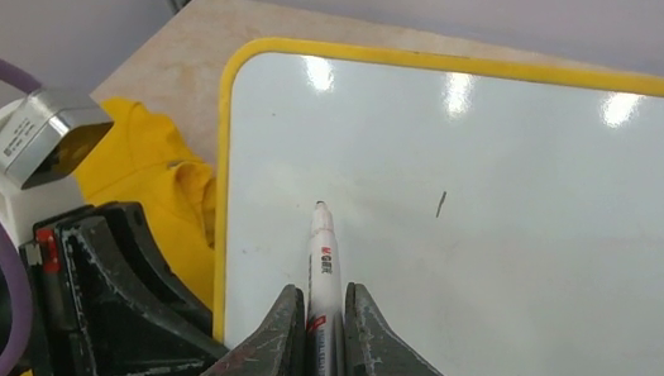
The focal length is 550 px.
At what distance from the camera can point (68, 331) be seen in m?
0.251

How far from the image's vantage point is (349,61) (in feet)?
0.712

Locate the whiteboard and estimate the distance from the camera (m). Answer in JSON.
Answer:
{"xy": [591, 282], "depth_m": 0.200}

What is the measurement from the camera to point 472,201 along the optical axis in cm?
21.1

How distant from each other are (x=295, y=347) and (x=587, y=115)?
13.9 cm

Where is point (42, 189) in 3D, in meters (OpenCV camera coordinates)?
(-0.138, 0.001, 0.262)

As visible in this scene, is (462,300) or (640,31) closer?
(462,300)

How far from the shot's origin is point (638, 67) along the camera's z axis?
21.78 inches

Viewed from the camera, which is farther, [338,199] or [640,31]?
[640,31]

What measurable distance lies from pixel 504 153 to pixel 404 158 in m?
0.038

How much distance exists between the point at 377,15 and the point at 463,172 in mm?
501

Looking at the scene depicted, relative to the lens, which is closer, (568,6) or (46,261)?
(46,261)

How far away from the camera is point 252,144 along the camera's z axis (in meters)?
0.242

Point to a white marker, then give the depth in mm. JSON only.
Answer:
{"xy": [323, 262], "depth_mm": 163}

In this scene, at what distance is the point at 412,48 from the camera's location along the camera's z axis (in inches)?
24.66

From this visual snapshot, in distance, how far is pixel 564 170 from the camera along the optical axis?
0.641 feet

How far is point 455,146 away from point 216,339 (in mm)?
154

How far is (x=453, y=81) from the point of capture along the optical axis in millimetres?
203

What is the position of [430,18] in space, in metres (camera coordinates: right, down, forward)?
(0.113, -0.194, 0.637)
